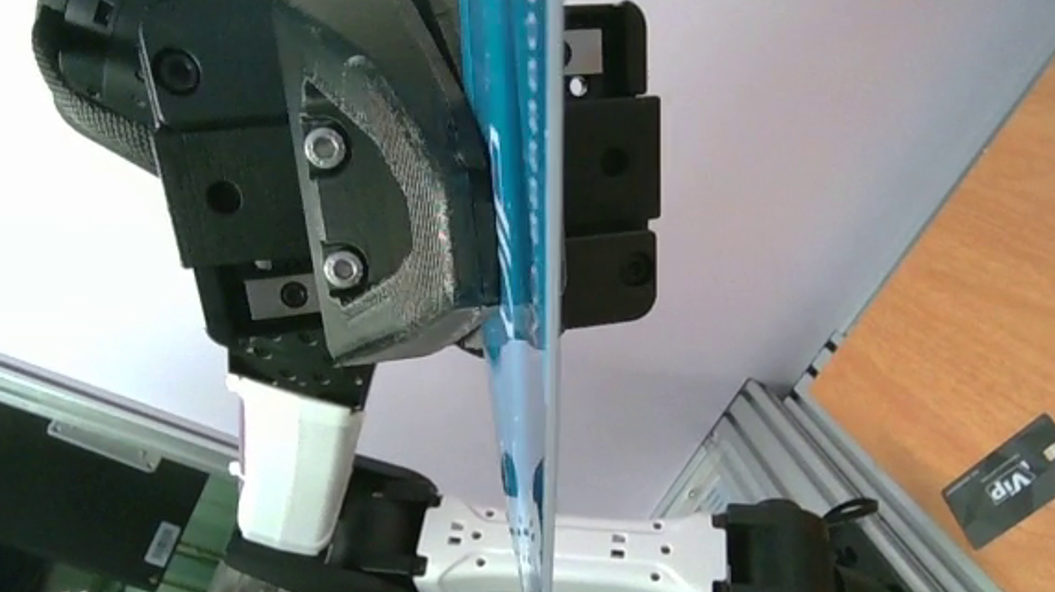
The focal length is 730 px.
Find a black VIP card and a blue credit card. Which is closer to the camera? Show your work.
Black VIP card: pixel (1039, 465), depth: about 45.3 cm
Blue credit card: pixel (521, 86), depth: about 7.3 cm
Comparison: 7.3 < 45.3
Closer to the camera: blue credit card
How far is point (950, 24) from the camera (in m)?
0.614
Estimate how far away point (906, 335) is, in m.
0.594
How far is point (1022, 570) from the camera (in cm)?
43.7
